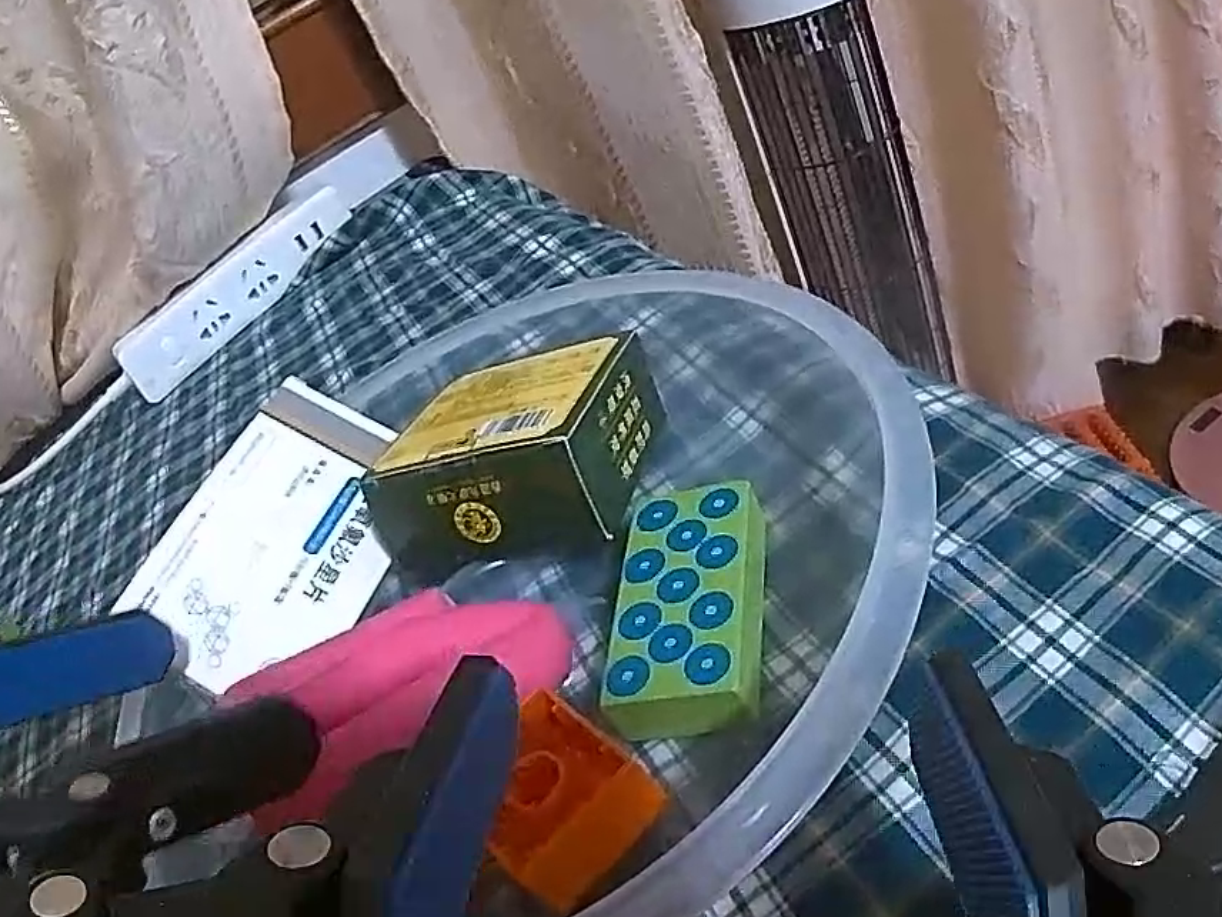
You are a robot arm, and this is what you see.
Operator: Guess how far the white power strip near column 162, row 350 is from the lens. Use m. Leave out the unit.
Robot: 0.473
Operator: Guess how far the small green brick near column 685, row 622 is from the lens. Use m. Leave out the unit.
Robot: 0.183
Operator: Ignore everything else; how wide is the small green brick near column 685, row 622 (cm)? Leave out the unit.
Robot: 3.3
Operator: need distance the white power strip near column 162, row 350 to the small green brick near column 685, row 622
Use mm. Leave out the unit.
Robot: 460
